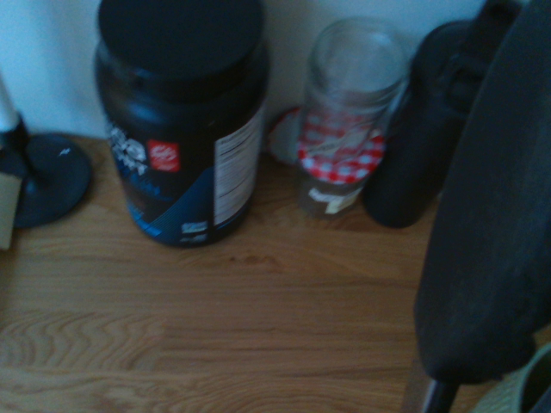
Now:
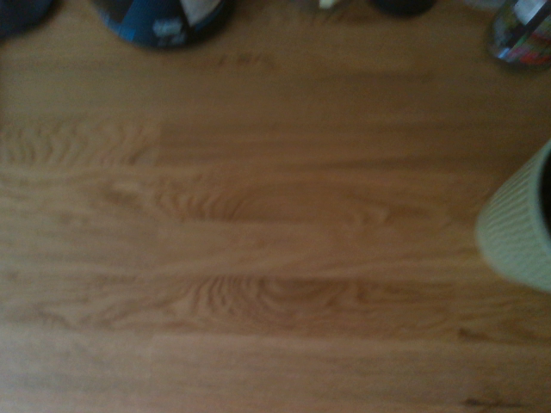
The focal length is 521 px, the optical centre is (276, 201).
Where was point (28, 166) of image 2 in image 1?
[28, 366]
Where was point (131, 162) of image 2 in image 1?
[133, 365]
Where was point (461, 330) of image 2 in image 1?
out of view
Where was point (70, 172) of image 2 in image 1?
[70, 374]
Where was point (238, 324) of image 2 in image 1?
out of view
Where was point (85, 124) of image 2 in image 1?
[92, 324]
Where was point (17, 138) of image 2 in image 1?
[21, 337]
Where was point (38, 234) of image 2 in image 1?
out of view
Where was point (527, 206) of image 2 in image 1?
out of view
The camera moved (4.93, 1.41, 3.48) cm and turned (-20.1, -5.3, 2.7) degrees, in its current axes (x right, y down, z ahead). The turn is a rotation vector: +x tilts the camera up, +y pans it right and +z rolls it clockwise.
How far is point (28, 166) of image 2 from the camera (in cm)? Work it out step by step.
Same point in image 1: (28, 366)
Lens distortion: small
Corrected for the turn = (28, 366) rotated by (20.1, 5.3, -2.7) degrees = (98, 185)
Parallax in x = 98 − 28 = 70 px
Pixels from centre = 98 − 276 = -178 px
Depth = (focal length × move right − pixels from centre × move ahead) ÷ parallax = (521 × 4.93 − (-178) × 3.48) ÷ 70 = (2568.53 − (-619.44)) ÷ 70 = 3187.97 ÷ 70 = 45.5 cm
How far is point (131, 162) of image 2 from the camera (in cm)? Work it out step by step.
Same point in image 1: (133, 365)
Lens distortion: small
Corrected for the turn = (133, 365) rotated by (20.1, 5.3, -2.7) degrees = (193, 181)
Parallax in x = 193 − 131 = 62 px
Pixels from centre = 193 − 276 = -83 px
Depth = (focal length × move right − pixels from centre × move ahead) ÷ parallax = (521 × 4.93 − (-83) × 3.48) ÷ 62 = (2568.53 − (-288.84)) ÷ 62 = 2857.37 ÷ 62 = 46.1 cm
